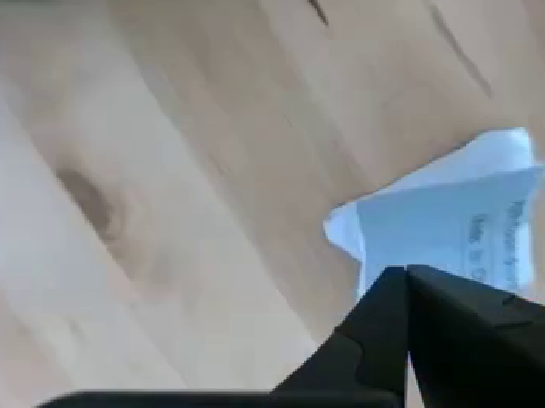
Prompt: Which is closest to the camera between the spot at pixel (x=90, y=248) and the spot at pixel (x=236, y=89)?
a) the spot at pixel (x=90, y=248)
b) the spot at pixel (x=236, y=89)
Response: b)

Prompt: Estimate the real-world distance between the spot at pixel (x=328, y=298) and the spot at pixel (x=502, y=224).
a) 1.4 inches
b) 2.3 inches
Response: b)

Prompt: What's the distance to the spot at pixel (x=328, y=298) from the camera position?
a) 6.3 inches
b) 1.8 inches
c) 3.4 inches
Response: a)

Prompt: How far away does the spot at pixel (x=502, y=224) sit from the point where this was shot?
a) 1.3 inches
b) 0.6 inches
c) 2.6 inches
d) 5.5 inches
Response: d)

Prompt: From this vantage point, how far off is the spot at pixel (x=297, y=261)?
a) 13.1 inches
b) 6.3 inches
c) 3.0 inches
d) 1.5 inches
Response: b)

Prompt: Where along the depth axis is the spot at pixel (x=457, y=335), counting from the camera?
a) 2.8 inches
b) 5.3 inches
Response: a)

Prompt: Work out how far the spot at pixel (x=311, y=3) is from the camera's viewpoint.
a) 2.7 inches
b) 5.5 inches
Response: b)

